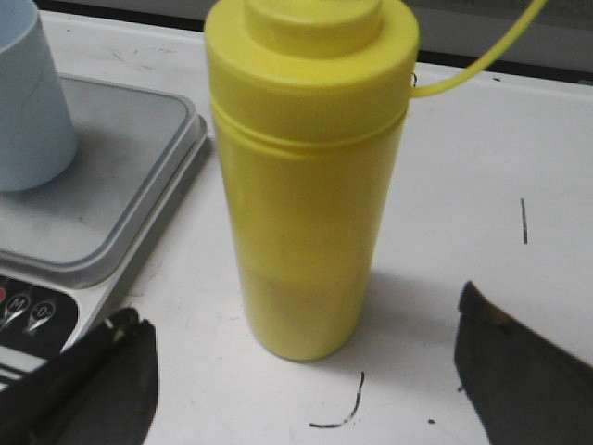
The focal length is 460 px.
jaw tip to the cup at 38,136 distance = 0.19 m
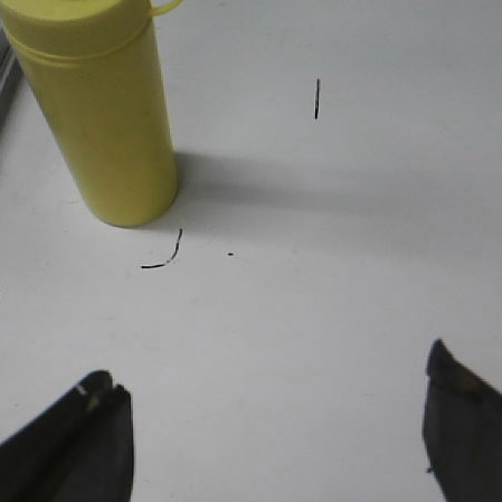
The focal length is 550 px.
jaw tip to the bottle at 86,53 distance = 0.18 m
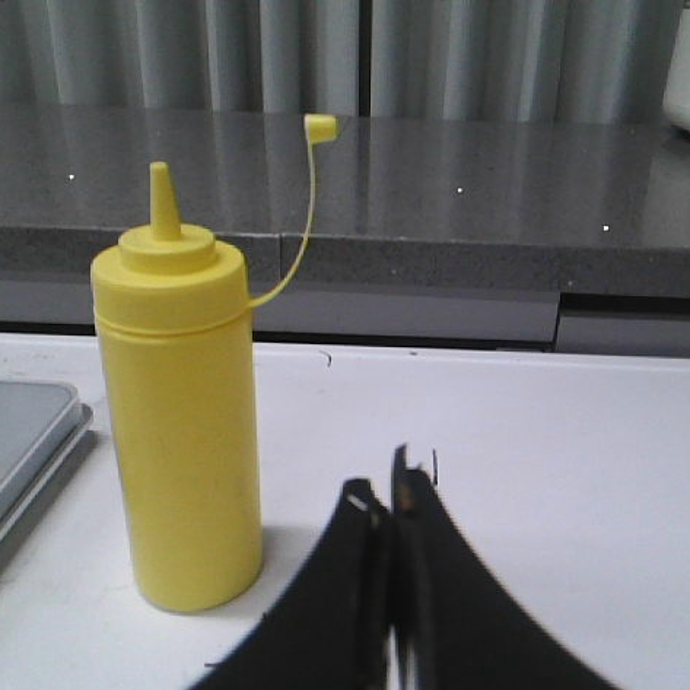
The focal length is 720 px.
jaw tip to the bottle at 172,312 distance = 0.18 m
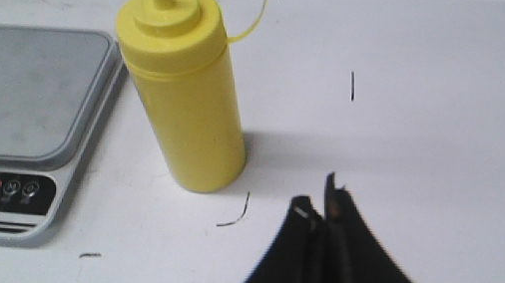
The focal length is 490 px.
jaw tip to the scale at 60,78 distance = 0.38 m
